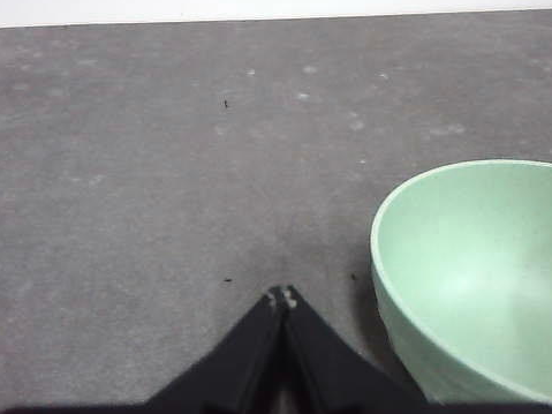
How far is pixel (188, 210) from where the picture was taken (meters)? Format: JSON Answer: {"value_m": 0.371}
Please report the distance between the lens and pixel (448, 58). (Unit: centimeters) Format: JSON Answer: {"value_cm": 60.9}
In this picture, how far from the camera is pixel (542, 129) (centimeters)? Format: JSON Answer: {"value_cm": 46.3}
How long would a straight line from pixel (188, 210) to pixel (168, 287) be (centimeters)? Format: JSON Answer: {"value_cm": 7.6}
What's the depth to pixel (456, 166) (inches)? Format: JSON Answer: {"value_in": 10.6}
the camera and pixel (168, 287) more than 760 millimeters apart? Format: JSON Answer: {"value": false}
